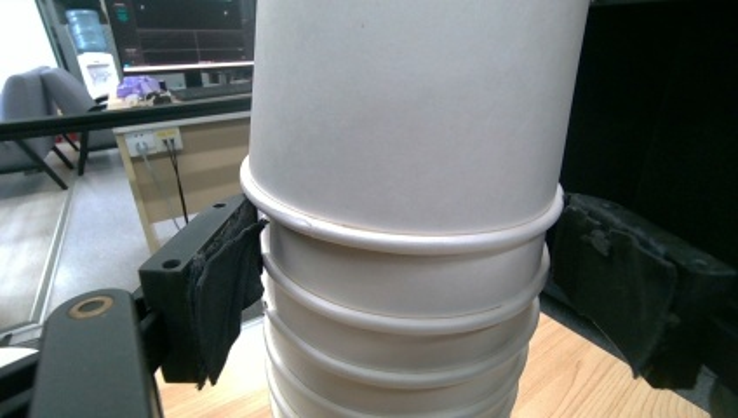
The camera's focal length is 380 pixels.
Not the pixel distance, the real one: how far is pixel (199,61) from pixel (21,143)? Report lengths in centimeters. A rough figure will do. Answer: Straight line: 173 cm.
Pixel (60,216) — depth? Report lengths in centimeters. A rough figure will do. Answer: Roughly 225 cm.
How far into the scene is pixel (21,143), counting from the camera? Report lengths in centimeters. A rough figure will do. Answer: Around 243 cm.
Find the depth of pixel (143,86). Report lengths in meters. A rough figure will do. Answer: It's 1.49 m away.
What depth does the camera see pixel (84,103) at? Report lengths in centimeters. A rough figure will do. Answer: The camera is 269 cm from pixel (84,103).
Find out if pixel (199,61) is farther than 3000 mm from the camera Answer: no
